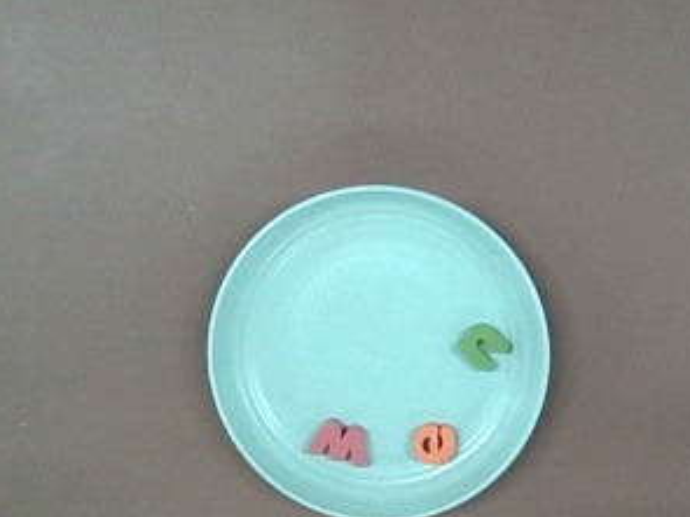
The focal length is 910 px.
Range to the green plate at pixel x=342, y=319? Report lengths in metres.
0.541m from the camera.
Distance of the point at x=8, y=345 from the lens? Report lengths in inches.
Depth: 22.9in.
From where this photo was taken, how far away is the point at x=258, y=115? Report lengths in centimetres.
It's 54.8cm away.
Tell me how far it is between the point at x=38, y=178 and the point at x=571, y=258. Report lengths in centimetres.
roughly 32.4cm
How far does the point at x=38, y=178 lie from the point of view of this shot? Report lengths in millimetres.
The point at x=38, y=178 sits about 572mm away.
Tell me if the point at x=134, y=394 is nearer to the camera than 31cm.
No.
